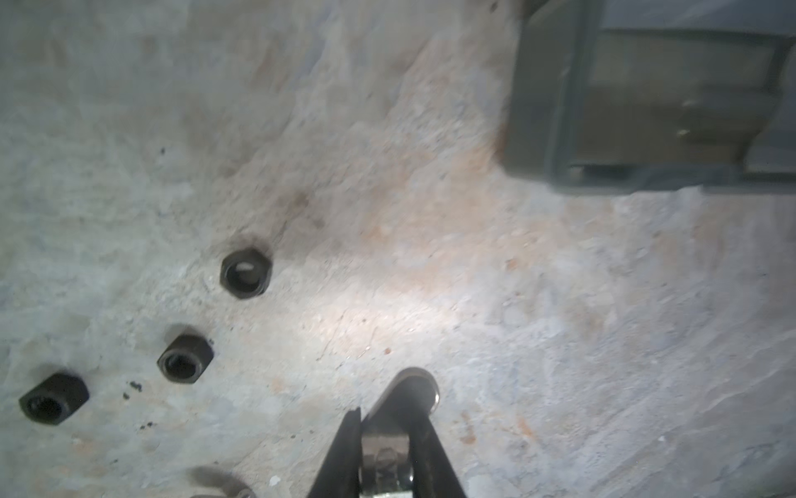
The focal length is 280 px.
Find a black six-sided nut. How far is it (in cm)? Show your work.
Position in the image: (247, 267)
Edge pixels: (225, 258), (266, 287)
Apparent size = sqrt((266 - 225)^2 + (287 - 258)^2) = 50 px
Physical size ≈ 2.3 cm
Depth = focal length * physical size / apparent size = 280 * 2.3 / 50 = 12.9 cm
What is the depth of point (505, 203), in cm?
15.0
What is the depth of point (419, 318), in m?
0.16
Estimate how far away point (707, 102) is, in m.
0.14
